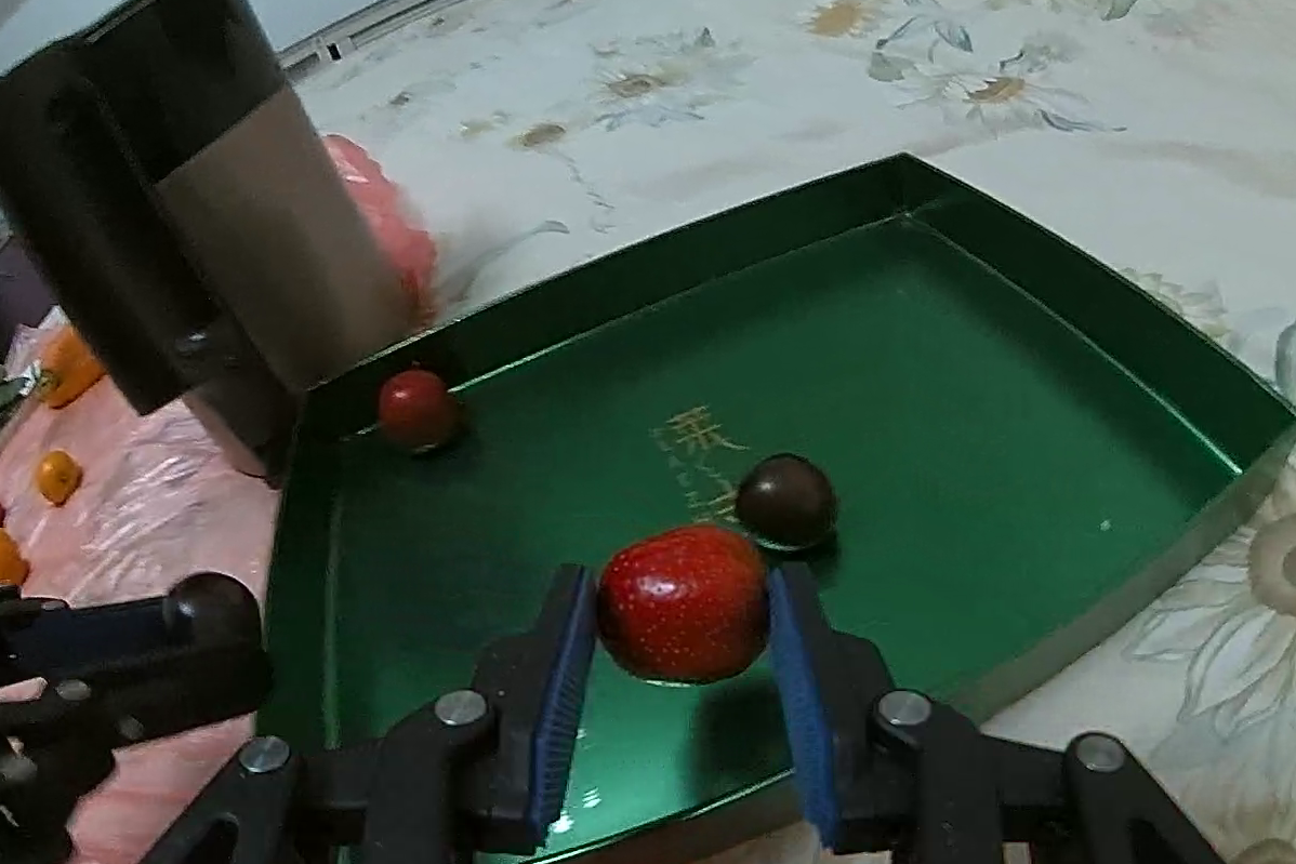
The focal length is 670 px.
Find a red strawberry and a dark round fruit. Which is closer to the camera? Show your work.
Red strawberry: at (684, 620), depth: about 11.2 cm
Dark round fruit: at (787, 503), depth: about 16.8 cm
Compare the depths: 11.2 < 16.8
Answer: red strawberry
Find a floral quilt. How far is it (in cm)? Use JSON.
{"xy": [1025, 9], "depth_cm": 40.5}
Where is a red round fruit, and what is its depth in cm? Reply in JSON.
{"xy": [419, 411], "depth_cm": 23.8}
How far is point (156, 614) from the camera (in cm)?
11.8
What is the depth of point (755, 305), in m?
0.272
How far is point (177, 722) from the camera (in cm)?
9.1
